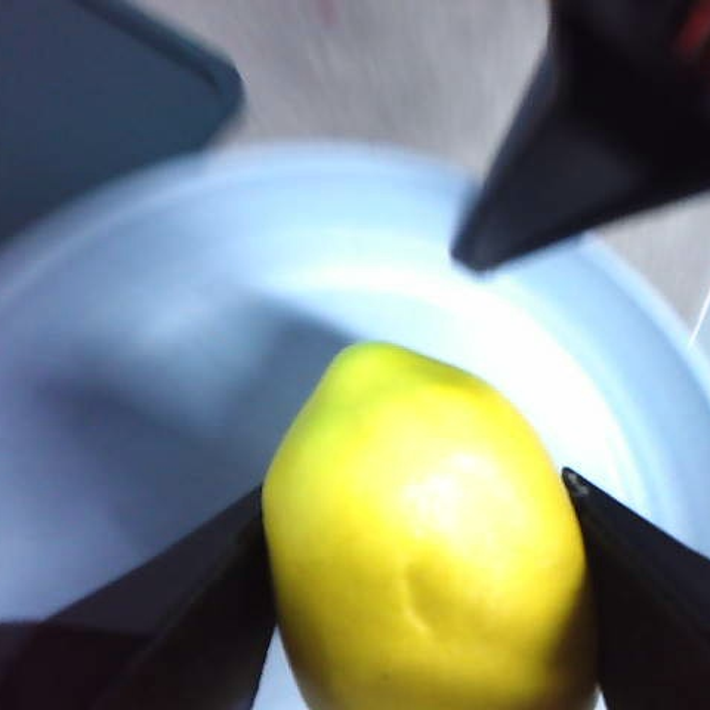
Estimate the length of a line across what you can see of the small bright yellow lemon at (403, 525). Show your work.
True size ≈ 4.9 cm
Edges: (264, 525), (579, 525)
Size in the image = 579 - 264 = 315 px
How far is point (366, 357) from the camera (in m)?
0.117
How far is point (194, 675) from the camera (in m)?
0.086
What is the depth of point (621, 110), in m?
0.128
